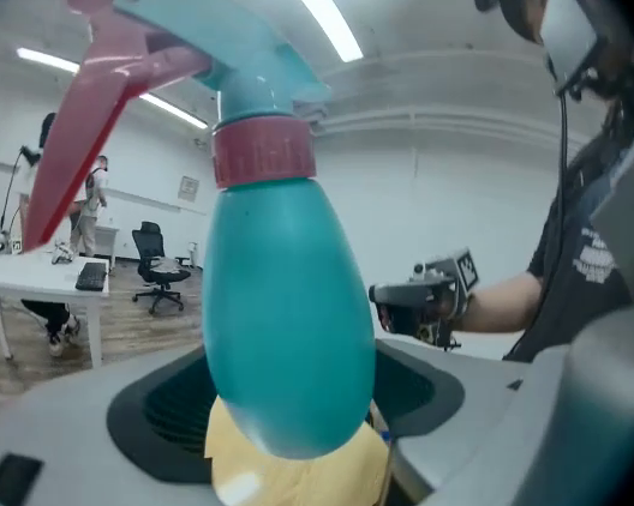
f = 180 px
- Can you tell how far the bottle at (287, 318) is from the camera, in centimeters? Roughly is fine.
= 5
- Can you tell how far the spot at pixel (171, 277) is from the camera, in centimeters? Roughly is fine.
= 200
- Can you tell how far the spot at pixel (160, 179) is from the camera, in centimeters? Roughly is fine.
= 332
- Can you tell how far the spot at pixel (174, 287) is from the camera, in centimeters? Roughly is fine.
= 281
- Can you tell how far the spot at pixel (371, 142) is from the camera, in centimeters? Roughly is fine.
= 263
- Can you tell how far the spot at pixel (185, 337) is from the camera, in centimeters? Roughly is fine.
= 159
